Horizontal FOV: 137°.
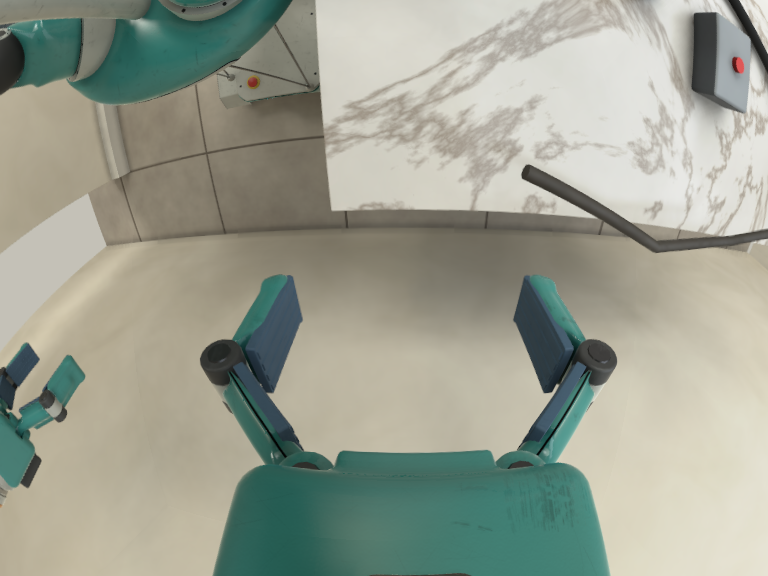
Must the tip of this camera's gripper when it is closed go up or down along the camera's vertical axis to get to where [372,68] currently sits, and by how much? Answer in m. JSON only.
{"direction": "up", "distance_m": 0.229}

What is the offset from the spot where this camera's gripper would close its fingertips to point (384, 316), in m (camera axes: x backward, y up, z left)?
(-0.742, -0.074, 0.009)

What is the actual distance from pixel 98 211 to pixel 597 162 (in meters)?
2.190

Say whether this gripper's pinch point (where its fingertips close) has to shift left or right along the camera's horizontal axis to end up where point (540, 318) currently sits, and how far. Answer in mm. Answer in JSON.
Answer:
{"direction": "right", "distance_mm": 47}

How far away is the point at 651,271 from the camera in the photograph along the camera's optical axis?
1027 millimetres

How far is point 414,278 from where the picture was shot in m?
1.027

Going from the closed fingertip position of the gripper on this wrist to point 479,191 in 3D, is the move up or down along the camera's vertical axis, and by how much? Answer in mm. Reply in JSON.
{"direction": "up", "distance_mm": 115}

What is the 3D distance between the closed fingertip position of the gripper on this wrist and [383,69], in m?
0.268

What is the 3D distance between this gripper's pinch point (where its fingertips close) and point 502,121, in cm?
27.3

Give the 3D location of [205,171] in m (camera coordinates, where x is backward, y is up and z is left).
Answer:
(-1.215, 0.518, 0.794)

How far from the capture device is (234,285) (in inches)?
40.49

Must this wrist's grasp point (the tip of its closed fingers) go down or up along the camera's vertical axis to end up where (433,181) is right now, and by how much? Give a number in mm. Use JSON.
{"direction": "up", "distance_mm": 124}

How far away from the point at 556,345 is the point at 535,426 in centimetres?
3.5

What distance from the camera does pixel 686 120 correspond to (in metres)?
0.252

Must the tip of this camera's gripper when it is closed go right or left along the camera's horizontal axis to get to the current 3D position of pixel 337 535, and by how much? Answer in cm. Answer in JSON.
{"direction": "left", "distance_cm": 1.8}

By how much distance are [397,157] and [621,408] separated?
28.24 inches

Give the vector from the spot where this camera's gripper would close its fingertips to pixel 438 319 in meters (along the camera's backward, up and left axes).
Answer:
(-0.723, -0.081, -0.137)

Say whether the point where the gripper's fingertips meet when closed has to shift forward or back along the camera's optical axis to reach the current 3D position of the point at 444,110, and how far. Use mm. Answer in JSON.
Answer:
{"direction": "forward", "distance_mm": 163}

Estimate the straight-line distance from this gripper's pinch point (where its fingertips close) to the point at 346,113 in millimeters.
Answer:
259

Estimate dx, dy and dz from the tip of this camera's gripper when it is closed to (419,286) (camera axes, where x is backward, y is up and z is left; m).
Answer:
(-0.853, 0.009, -0.099)
